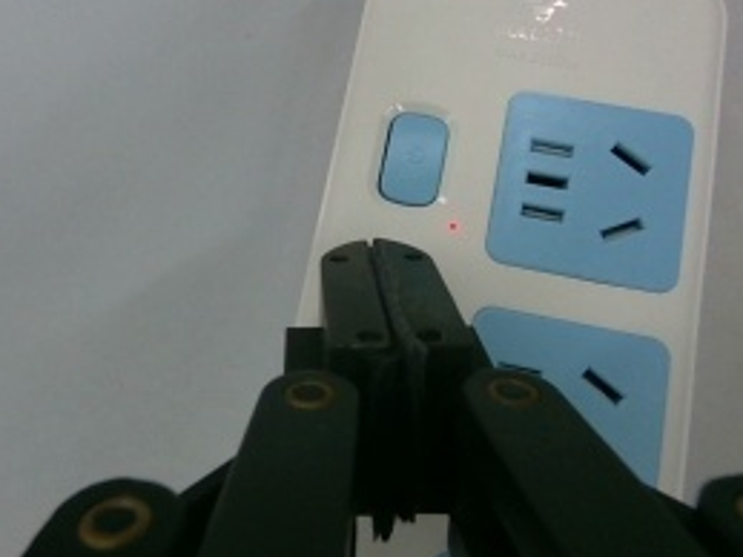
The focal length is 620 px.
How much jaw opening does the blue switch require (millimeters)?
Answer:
11
